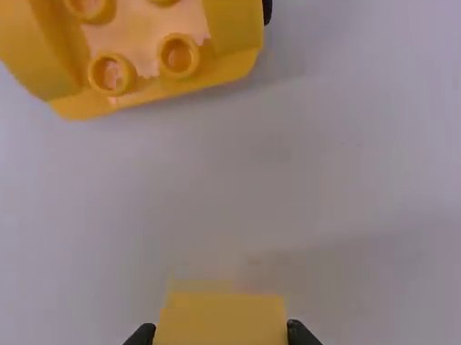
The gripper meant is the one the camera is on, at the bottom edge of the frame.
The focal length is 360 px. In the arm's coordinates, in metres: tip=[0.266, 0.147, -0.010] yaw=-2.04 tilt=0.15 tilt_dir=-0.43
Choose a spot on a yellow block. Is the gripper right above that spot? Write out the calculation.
Yellow block: at (220, 320)
Spot straight below the gripper: (221, 341)
Offset right in the image ~ 0.000 m
Offset up in the image ~ 0.009 m
Image right, in the arm's axes = (cos(yaw), sin(yaw)) = (cos(-2.04), sin(-2.04)) = (-0.452, -0.892)
Image up, in the arm's axes = (-sin(yaw), cos(yaw)) = (0.892, -0.452)
Move = offset right * image right + offset up * image up = 0.000 * (-0.452, -0.892) + 0.009 * (0.892, -0.452) = (0.008, -0.004) m
Goal = tip + move = (0.266, 0.147) + (0.008, -0.004) = (0.274, 0.143) m
Length of the move = sqrt(0.008**2 + (-0.004)**2) = 0.009 m
Lined up (within 0.02 m)? 0.009 < 0.02, so yes
